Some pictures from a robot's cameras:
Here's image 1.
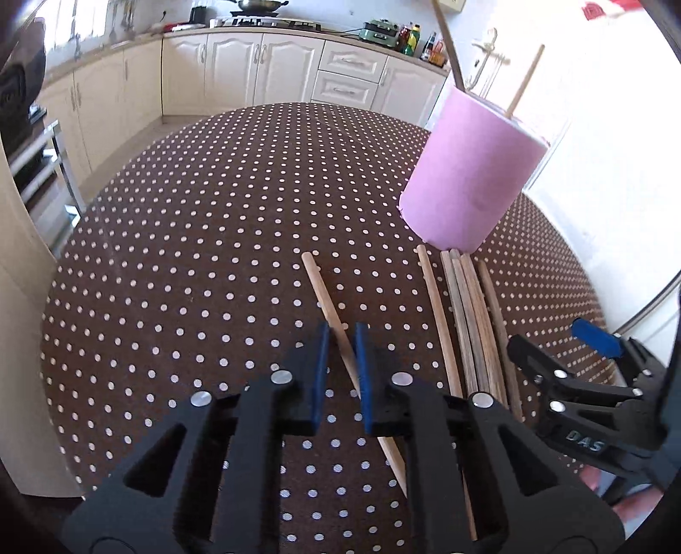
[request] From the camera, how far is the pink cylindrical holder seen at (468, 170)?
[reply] 142 millimetres.
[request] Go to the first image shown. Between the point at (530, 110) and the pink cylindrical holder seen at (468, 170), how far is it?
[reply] Best guess: 544 millimetres.
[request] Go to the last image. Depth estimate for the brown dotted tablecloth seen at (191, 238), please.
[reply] Roughly 129 millimetres.
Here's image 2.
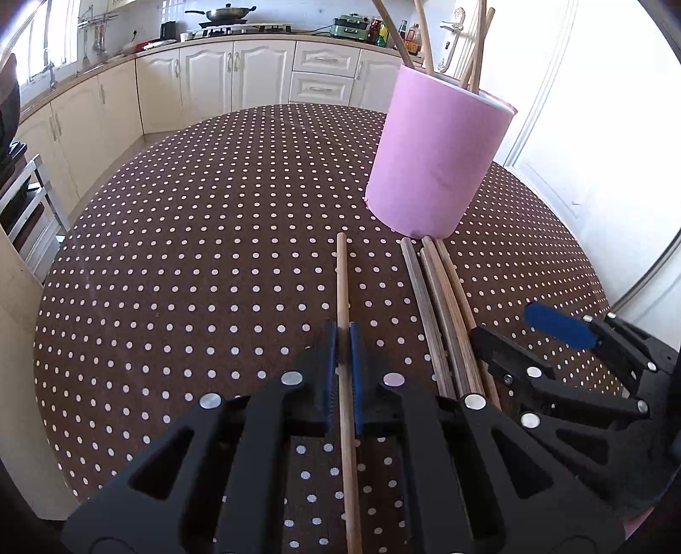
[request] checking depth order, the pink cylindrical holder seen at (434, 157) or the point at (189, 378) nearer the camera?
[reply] I'd say the point at (189, 378).
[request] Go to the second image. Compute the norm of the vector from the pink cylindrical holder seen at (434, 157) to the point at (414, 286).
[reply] Around 75 millimetres.
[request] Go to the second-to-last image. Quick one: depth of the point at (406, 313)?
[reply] Somewhere near 135 millimetres.
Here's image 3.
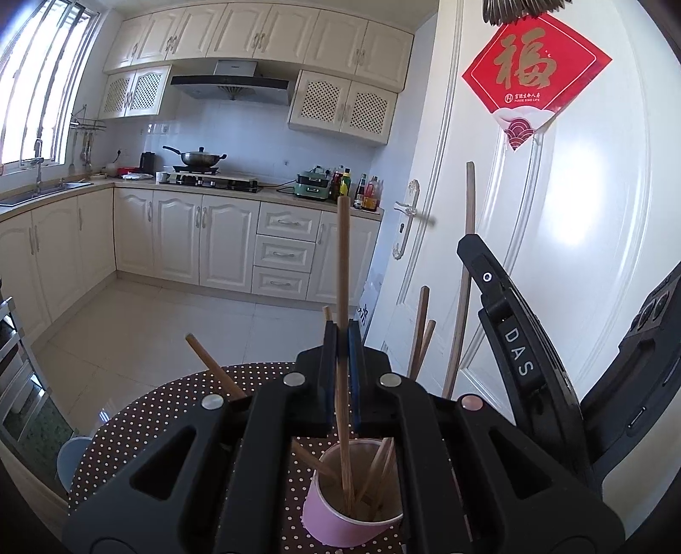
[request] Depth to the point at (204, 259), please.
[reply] Somewhere near 1618 millimetres.
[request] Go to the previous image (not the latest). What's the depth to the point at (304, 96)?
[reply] It's about 1462 millimetres away.
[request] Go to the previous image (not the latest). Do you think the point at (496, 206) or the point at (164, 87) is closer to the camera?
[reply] Going with the point at (496, 206).
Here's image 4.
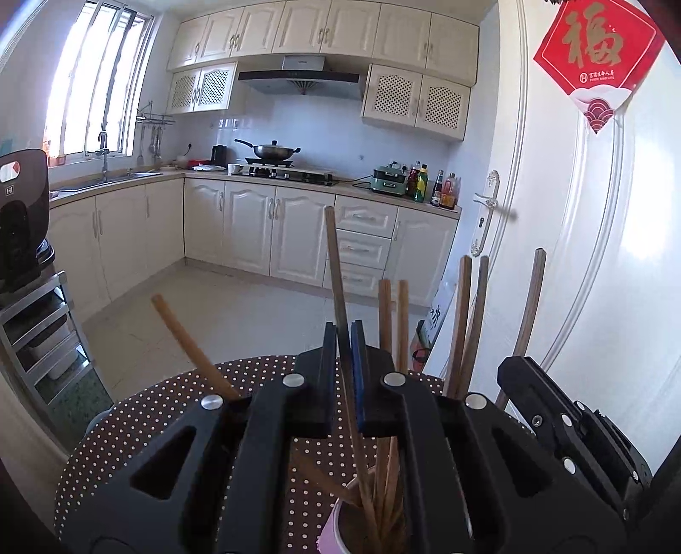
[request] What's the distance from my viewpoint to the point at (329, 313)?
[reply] Estimated at 1672 millimetres.
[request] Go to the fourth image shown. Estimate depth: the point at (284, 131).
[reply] Around 1940 millimetres.
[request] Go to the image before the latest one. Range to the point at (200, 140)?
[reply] It's about 1750 millimetres away.
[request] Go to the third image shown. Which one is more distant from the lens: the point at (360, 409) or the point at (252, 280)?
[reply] The point at (252, 280) is the more distant one.
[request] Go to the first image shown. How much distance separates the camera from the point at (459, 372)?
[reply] Depth: 121 millimetres.
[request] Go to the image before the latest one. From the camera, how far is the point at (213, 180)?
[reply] About 1577 millimetres from the camera.
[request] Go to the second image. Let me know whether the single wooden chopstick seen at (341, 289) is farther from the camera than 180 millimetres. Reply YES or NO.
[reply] NO.
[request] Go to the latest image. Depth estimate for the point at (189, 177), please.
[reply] Roughly 1637 millimetres from the viewpoint.
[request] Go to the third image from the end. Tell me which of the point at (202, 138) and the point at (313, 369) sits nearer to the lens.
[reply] Pretty sure it's the point at (313, 369).
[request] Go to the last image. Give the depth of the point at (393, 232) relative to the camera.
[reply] Estimated at 1627 millimetres.
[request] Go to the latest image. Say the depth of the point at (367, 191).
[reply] Around 1683 millimetres.
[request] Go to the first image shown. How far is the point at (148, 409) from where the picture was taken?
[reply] About 71 millimetres from the camera.
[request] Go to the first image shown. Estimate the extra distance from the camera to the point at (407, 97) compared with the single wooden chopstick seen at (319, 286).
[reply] It's 1315 millimetres deeper.
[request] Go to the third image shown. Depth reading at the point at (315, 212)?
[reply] Depth: 1639 millimetres.
